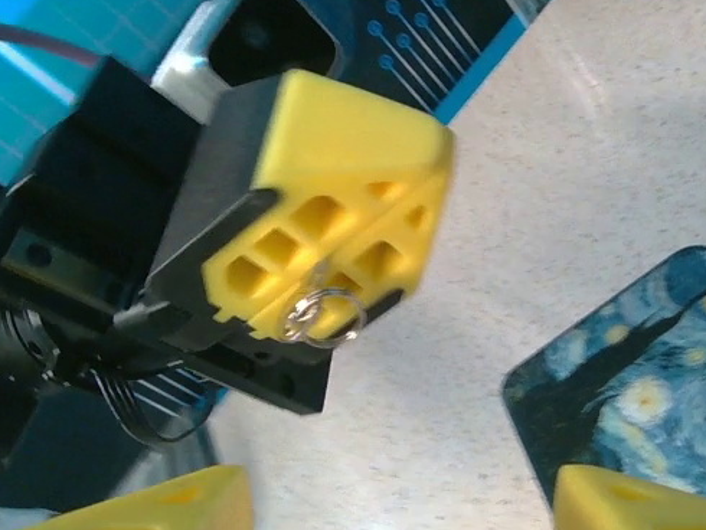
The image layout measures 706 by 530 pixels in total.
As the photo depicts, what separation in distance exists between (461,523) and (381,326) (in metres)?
0.229

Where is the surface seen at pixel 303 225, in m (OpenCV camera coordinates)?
(-0.010, -0.008, 0.122)

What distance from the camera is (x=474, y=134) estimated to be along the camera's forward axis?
2.128ft

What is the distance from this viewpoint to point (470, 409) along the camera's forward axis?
0.406 m

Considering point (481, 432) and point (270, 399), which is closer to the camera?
point (270, 399)

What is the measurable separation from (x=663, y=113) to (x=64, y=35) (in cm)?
59.0

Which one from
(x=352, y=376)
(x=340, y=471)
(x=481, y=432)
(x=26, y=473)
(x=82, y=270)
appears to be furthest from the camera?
(x=26, y=473)

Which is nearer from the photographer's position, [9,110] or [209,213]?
[209,213]

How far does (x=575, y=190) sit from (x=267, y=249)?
0.403 m

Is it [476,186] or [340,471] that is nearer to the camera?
[340,471]

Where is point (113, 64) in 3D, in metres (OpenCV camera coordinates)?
(-0.064, -0.054, 0.156)

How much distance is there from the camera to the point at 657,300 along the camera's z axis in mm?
261

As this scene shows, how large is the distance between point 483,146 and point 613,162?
185mm

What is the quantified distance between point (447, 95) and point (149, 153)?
0.687m

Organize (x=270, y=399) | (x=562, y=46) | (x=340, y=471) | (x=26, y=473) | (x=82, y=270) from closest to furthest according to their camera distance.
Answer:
(x=82, y=270) < (x=270, y=399) < (x=340, y=471) < (x=562, y=46) < (x=26, y=473)

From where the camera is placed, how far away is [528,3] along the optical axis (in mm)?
775

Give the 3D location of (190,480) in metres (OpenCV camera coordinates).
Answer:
(-0.024, 0.033, 0.086)

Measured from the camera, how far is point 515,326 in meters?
0.423

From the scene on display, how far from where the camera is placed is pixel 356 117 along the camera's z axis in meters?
0.121

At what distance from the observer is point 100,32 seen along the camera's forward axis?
2.052 ft

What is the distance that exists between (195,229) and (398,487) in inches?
13.47

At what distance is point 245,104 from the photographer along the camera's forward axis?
0.138 metres

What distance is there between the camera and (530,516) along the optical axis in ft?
1.056
